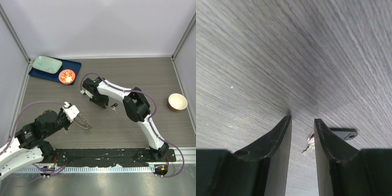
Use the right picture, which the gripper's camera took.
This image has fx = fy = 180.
Give me the depth of point <291, 182>. [inches]
Answer: 12.2 in.
Say how far the black-headed key located at <344, 134> is from point <362, 138>. [inches]
Answer: 1.5 in.
Range to point <223, 123>? [inches]
Answer: 5.8 in.
If I'm looking through this camera, how far away is point <309, 15>? [inches]
Answer: 3.4 in.
How far back from the lens is the black-headed key located at <344, 134>? [inches]
Answer: 7.4 in.
How much farther away does point <362, 138> sit than point <278, 10>? [inches]
Answer: 4.8 in.
In this picture, how far from the camera is point <222, 96>? [inches]
Answer: 4.9 in.
Estimate the camera's range to point <348, 145>. [inches]
Answer: 3.2 in.
